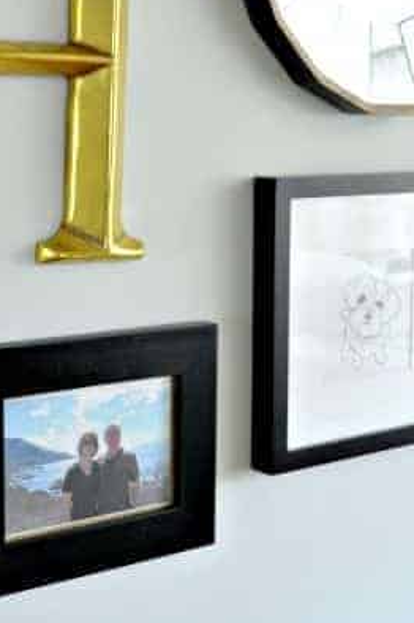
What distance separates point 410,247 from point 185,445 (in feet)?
1.20

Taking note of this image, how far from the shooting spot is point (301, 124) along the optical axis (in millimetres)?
1304

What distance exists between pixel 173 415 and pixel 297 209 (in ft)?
0.81

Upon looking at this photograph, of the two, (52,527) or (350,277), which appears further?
(350,277)

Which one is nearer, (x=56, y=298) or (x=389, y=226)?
(x=56, y=298)

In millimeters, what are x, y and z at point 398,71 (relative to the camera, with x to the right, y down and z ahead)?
(201, -251, 1332)

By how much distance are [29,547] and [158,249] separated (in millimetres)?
296

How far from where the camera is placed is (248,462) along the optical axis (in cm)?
130

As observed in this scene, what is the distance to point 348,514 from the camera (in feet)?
4.64

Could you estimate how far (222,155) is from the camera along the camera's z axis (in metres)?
1.24

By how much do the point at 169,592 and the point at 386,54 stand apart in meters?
0.58

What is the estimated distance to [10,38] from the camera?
107 centimetres

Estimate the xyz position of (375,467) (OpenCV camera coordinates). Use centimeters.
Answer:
(18, 17, 144)

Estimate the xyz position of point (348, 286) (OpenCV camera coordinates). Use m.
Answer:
(0.15, -0.03, 1.36)

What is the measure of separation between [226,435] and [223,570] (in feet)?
0.44

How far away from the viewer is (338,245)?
1.34m

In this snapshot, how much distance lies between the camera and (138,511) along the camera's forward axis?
1.20 metres

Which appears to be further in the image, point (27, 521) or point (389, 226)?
point (389, 226)

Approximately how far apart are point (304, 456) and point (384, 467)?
16 cm

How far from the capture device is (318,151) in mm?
1326

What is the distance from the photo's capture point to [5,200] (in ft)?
3.57
